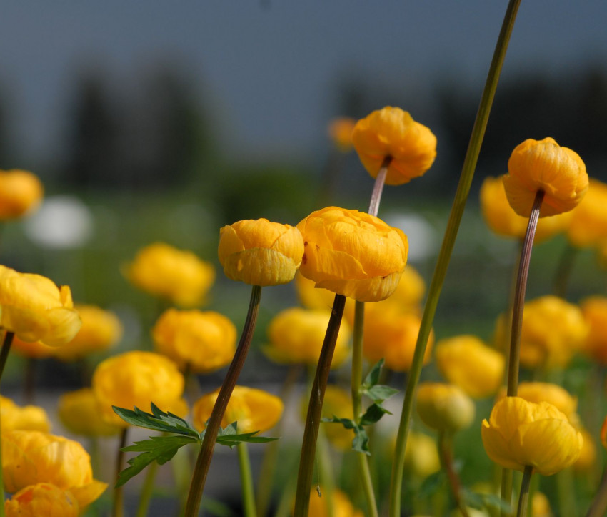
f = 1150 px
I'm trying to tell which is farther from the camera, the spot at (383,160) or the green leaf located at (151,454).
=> The spot at (383,160)
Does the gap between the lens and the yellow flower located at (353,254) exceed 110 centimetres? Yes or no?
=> No
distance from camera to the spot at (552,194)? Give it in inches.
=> Roughly 20.7 inches
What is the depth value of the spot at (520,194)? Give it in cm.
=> Roughly 52.6 centimetres
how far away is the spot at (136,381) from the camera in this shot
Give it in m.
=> Roughly 0.616 metres
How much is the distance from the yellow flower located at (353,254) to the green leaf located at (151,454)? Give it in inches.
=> Roughly 4.8 inches
